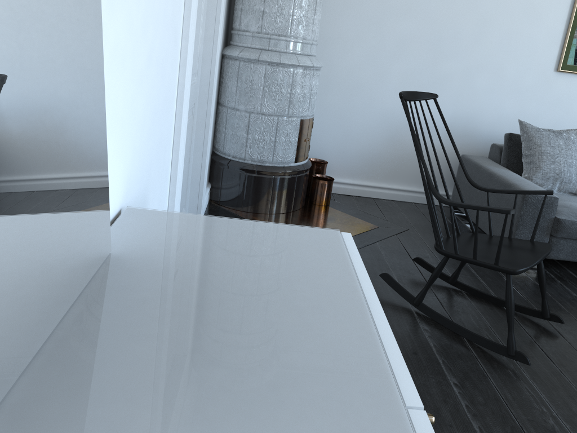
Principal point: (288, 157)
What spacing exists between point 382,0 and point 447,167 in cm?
144

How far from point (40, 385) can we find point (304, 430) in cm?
448

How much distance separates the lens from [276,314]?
9.48 m

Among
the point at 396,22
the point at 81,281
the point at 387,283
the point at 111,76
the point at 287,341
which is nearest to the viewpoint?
the point at 81,281

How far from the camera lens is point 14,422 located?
7839 millimetres

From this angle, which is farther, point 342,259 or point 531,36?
point 342,259

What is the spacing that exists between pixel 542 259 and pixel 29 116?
7.18 feet

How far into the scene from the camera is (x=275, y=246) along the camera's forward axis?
9979 mm

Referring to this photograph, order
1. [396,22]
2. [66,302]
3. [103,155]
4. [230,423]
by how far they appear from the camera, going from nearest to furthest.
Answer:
[66,302] < [103,155] < [396,22] < [230,423]

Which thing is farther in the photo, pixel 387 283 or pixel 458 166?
pixel 458 166

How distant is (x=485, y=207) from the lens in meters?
2.06

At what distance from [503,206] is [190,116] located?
2.05m

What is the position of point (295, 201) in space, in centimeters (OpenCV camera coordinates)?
(5, 31, 351)

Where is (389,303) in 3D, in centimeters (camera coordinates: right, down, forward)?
(49, 71, 241)

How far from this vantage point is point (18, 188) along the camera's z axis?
0.58 m

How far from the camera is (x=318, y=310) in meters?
9.43

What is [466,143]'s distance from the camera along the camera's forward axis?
160 inches

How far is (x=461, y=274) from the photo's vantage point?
2867 mm

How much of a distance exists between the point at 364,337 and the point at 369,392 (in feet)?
3.00

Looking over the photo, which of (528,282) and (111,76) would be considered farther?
(528,282)

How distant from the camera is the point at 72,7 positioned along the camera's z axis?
72 cm

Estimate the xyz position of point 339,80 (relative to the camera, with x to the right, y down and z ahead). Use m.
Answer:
(0.40, -0.60, 3.90)

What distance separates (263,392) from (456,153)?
7.59 meters
